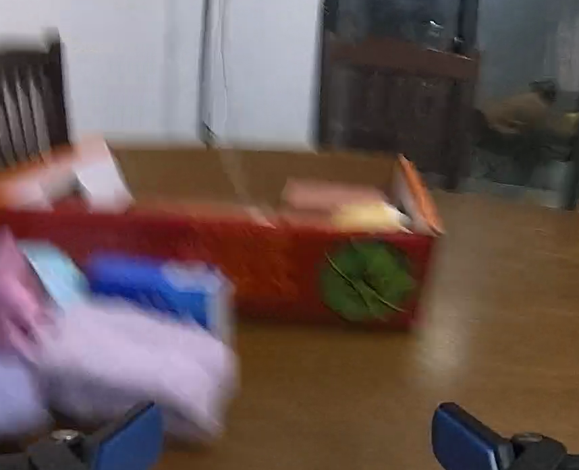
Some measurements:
* **closer one (point (209, 200), point (366, 103)):** Point (209, 200).
* **point (237, 95)–point (27, 108) distance:** 104.8 cm.
* **camera-nearest of point (27, 108) and point (237, 300):** Point (237, 300).
* **sensor-to-point (223, 249) distance:** 31.2 cm.
